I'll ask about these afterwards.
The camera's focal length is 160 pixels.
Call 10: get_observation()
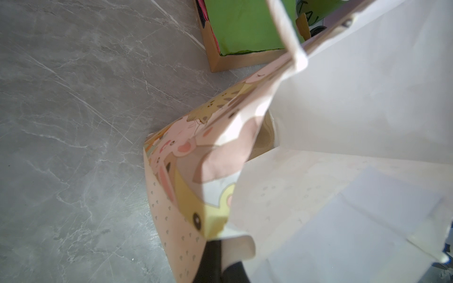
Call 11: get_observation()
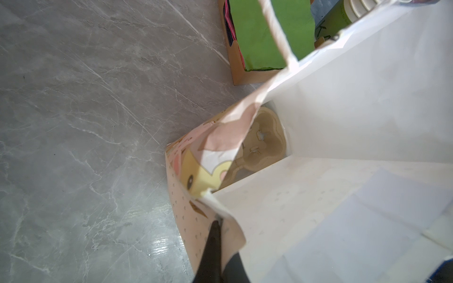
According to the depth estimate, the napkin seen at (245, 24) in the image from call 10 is 11 inches from the camera.
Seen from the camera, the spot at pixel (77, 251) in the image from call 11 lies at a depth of 10 inches.
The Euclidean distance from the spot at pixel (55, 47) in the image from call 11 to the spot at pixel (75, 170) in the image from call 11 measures 8 inches.
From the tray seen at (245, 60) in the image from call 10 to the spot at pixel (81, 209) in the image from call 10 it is 14 inches.
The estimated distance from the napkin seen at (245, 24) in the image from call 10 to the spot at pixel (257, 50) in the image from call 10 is 2 inches.
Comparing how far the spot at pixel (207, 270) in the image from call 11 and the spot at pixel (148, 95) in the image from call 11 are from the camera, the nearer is the spot at pixel (207, 270) in the image from call 11.
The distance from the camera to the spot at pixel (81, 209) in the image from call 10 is 10 inches.
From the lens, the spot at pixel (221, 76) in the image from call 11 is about 14 inches away.
